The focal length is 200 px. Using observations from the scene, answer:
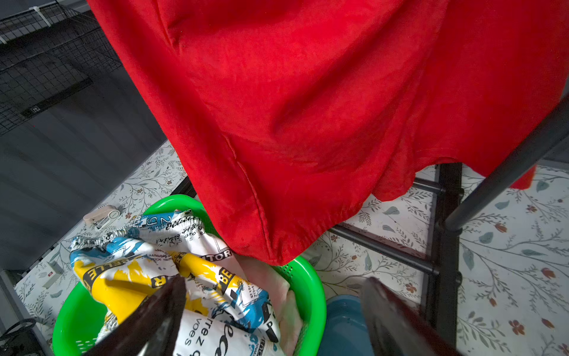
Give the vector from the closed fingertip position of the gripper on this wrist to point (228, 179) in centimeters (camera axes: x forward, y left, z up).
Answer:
(13.9, 5.7, 4.5)

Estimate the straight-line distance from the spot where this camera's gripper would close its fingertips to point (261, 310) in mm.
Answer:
179

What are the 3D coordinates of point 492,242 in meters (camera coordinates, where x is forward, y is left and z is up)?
(0.344, -0.376, -0.109)

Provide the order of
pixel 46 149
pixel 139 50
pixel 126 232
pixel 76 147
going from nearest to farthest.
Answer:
pixel 139 50 → pixel 126 232 → pixel 46 149 → pixel 76 147

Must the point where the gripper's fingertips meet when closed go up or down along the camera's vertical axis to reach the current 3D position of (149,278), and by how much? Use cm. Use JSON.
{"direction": "down", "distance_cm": 5.2}

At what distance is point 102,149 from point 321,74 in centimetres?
72.8

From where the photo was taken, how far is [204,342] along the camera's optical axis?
0.196 meters

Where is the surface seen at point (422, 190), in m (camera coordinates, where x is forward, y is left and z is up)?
(0.423, -0.311, -0.032)

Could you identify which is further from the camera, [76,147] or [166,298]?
[76,147]

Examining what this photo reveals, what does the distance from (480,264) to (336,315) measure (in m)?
0.253

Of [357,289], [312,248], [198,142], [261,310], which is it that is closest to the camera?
[198,142]

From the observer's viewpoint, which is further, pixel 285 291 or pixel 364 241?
pixel 364 241

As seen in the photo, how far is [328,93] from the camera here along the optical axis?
193mm

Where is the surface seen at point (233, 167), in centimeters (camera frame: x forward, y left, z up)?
(23.7, 5.1, 0.8)

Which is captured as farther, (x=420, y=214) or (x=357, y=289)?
(x=420, y=214)

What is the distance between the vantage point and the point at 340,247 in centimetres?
38.5

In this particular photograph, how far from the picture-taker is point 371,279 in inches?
3.74

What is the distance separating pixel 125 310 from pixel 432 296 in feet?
1.288

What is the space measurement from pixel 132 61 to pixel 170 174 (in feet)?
1.605

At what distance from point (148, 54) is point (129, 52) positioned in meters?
0.013

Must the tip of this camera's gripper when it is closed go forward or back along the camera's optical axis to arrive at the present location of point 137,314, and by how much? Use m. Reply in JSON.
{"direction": "back", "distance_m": 0.029}

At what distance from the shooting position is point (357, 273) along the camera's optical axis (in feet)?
1.158

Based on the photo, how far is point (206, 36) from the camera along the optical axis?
0.505ft

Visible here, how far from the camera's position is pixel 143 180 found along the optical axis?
1.984 ft

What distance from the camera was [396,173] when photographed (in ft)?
0.978

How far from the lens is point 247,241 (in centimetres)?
26.1

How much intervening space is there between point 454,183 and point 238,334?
0.443m
